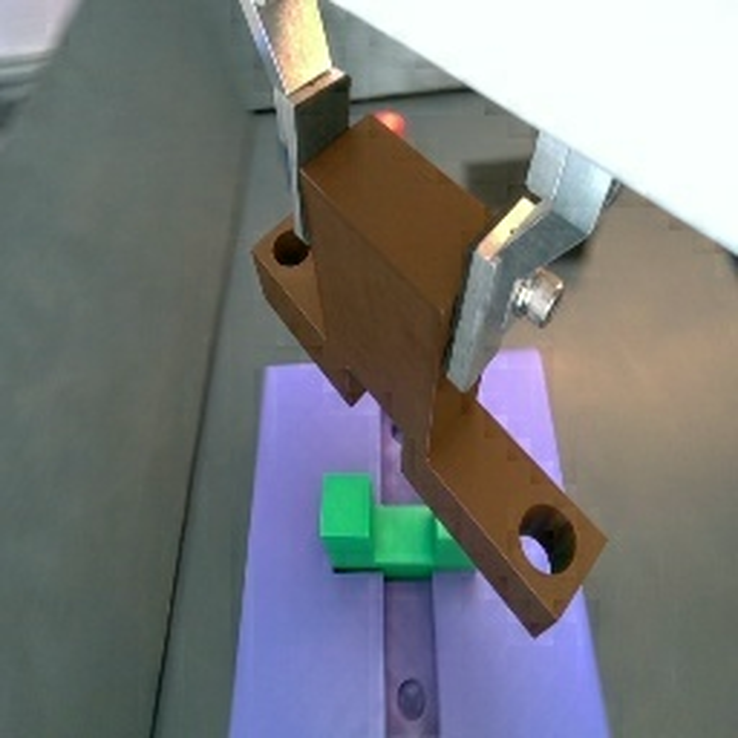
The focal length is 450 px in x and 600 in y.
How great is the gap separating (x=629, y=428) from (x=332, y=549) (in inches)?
10.99

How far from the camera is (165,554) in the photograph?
1.222 feet

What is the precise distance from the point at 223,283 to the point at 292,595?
29.3cm

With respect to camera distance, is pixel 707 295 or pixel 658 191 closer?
pixel 658 191

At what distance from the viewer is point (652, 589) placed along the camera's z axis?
1.116 ft

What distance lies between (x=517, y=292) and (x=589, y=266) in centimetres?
40.8

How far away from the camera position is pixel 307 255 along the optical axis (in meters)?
0.259

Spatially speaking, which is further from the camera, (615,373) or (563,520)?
(615,373)

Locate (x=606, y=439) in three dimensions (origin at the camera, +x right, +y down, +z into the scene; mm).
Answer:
(215, 44, 391)

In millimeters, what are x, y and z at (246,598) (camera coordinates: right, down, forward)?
(-80, 119, 314)

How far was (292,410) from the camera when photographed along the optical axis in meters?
0.370

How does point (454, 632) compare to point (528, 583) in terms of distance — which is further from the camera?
point (454, 632)

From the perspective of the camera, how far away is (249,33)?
0.603 m

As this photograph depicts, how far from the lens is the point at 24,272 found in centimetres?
35.4

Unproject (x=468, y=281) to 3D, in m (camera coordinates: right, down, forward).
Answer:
(0.029, -0.018, 0.122)

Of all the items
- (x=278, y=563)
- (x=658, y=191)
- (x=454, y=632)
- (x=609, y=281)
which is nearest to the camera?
(x=658, y=191)

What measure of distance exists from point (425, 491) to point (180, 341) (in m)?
0.316

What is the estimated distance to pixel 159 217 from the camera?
0.462 meters

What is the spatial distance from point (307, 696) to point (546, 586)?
18.4cm

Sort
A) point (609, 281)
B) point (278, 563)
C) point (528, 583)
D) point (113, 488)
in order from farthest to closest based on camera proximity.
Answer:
point (609, 281) → point (113, 488) → point (278, 563) → point (528, 583)

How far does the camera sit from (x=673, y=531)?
355 mm

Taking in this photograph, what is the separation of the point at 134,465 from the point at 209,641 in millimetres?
124

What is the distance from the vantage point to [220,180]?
53.9 cm
